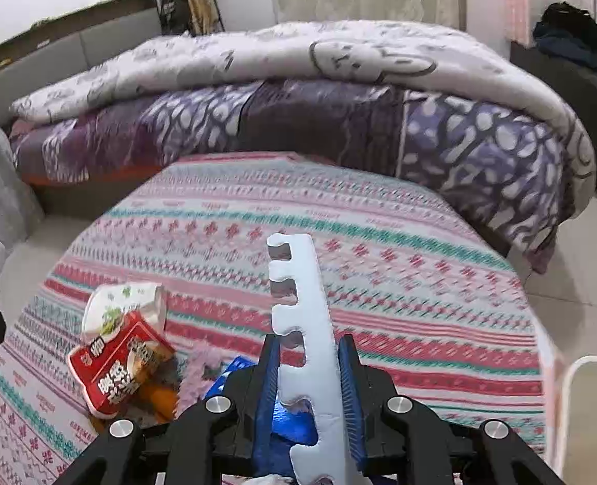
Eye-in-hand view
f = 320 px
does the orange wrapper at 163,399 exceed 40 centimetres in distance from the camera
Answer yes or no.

No.

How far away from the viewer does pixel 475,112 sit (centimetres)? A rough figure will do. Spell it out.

Thirty-nine centimetres.

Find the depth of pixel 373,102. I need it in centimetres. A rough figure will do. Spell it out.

Forty-four centimetres.

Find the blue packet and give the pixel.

290,429

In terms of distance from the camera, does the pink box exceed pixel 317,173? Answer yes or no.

Pink box not found.

